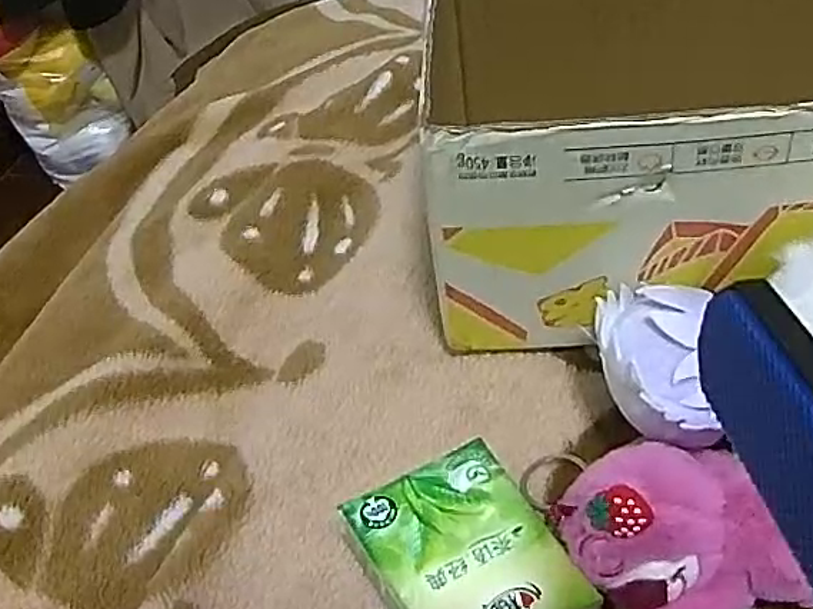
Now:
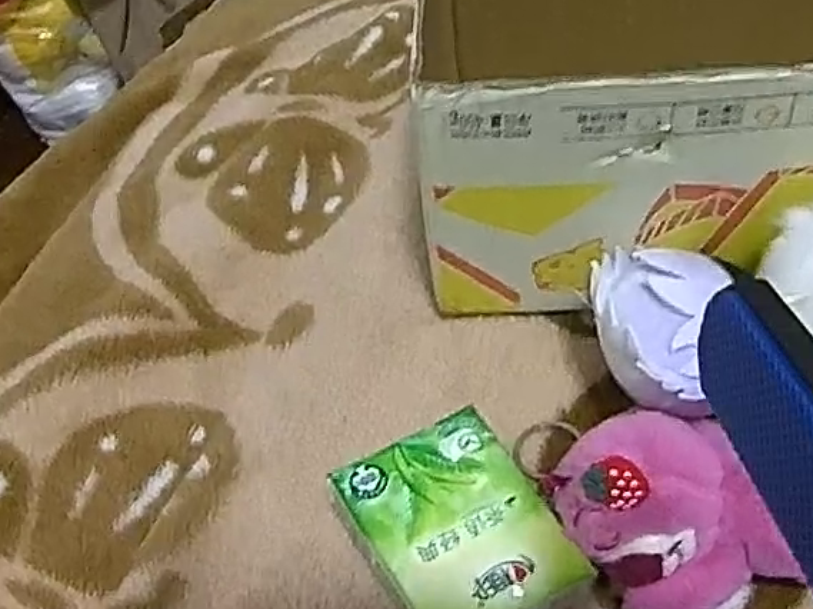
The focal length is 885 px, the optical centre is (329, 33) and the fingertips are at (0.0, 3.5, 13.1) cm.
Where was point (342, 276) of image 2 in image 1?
[352, 316]
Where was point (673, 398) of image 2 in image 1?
[676, 428]
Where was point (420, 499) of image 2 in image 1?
[428, 529]
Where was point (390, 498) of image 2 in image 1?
[400, 528]
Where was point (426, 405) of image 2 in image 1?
[435, 438]
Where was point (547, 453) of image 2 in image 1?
[554, 485]
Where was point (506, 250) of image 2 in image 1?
[513, 289]
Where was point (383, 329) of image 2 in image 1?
[393, 366]
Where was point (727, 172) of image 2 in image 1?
[728, 209]
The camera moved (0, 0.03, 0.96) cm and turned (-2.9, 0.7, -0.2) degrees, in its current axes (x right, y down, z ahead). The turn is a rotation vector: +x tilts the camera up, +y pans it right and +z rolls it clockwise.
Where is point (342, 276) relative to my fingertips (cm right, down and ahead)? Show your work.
Match in image 1: (352, 316)
Lens distortion: too large to triangulate
Depth by eye ≈ 36.8 cm
Right of the camera ≈ 0.5 cm
Down from the camera ≈ 10.4 cm
Offset = (right, down, depth) − fingertips = (0.5, 10.4, 36.8) − (0.0, 3.5, 13.1) = (0.5, 6.9, 23.7) cm
Would the fingertips close on that exact spot? no
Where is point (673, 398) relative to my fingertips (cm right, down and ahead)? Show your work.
Match in image 1: (676, 428)
Lens distortion: too large to triangulate
Depth by eye ≈ 23.4 cm
Right of the camera ≈ 10.3 cm
Down from the camera ≈ 10.9 cm
Offset = (right, down, depth) − fingertips = (10.3, 10.9, 23.4) − (0.0, 3.5, 13.1) = (10.3, 7.4, 10.3) cm
Would the fingertips close on that exact spot? no
